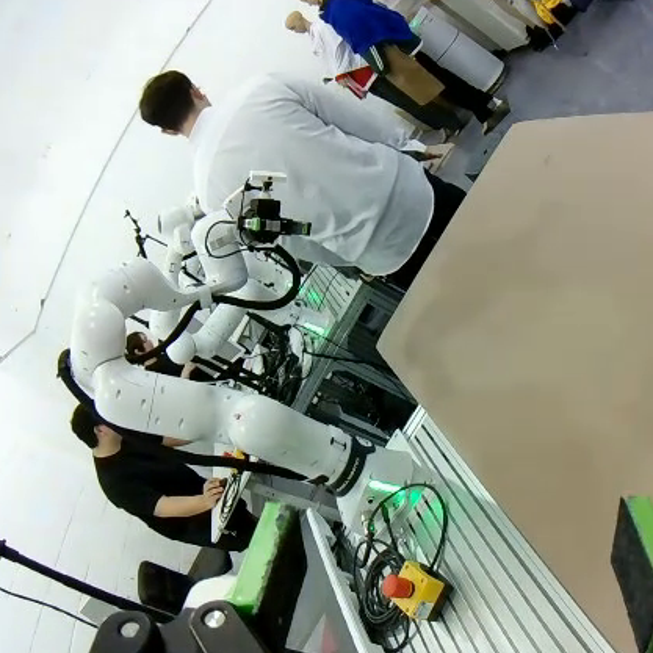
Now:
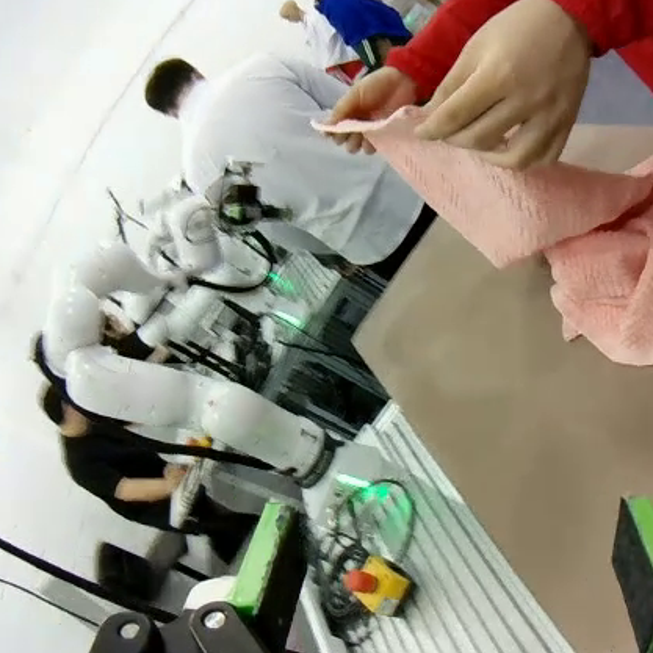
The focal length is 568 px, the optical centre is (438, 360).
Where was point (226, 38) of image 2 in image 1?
[233, 54]
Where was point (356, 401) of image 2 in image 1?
[389, 408]
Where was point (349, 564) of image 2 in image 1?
[387, 570]
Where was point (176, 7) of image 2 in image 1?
[181, 27]
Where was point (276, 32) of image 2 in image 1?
[282, 44]
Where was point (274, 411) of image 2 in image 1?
[302, 421]
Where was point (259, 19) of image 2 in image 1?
[263, 33]
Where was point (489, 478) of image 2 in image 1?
[517, 476]
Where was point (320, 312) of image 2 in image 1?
[344, 319]
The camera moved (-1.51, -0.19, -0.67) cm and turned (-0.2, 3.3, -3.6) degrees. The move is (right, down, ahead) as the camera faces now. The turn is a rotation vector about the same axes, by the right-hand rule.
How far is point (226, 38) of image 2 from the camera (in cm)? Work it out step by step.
Match in image 1: (233, 54)
Lens distortion: too large to triangulate
Depth by eye ≈ 328.7 cm
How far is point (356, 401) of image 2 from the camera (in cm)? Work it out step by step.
Match in image 1: (389, 408)
Lens distortion: small
With the camera's turn undone = (389, 408) rotated by (0.2, -3.3, 3.6) degrees = (353, 402)
Parallax in x = 353 − 356 = -3 px, too small to triangulate
Depth by eye ≈ 271.6 cm
